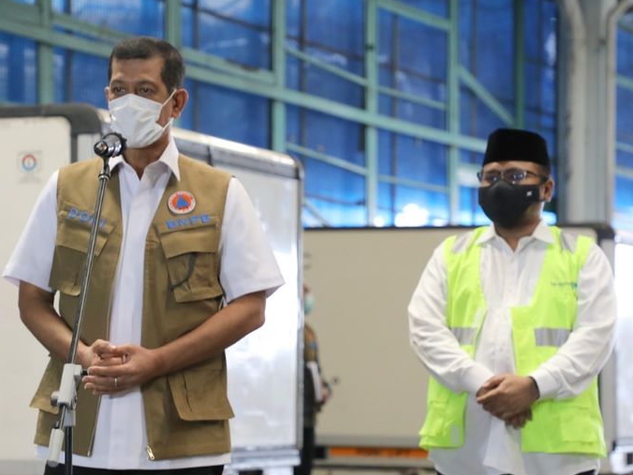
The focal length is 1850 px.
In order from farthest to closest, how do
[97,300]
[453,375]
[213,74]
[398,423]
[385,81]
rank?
1. [385,81]
2. [213,74]
3. [398,423]
4. [453,375]
5. [97,300]

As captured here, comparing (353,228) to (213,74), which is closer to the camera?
(353,228)

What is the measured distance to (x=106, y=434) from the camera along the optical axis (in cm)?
448

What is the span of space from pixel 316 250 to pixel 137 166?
957cm

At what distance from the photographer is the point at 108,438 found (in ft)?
14.7

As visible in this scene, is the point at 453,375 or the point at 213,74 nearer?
the point at 453,375

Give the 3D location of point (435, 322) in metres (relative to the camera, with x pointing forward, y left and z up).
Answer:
(6.07, -0.39, -0.28)

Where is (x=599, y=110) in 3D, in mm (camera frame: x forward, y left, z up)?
(27972, -4277, 1923)

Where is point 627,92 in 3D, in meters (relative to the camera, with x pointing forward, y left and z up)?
(30.55, -5.13, 2.39)

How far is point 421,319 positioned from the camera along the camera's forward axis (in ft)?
20.1

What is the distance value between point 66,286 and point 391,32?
2030 cm

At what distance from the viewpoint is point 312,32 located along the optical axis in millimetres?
22831

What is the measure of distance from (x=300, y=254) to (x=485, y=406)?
15.8 feet

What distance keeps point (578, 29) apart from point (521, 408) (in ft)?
74.1

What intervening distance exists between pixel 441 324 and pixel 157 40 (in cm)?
175

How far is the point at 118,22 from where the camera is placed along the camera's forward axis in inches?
746

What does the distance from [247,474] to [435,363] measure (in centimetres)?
428

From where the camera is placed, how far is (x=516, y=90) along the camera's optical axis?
90.6ft

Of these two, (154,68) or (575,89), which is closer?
(154,68)

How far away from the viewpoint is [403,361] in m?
14.0

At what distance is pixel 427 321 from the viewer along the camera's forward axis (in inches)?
240

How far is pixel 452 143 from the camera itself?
84.6 ft

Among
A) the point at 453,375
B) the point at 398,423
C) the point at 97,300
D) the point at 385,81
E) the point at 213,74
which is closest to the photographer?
the point at 97,300
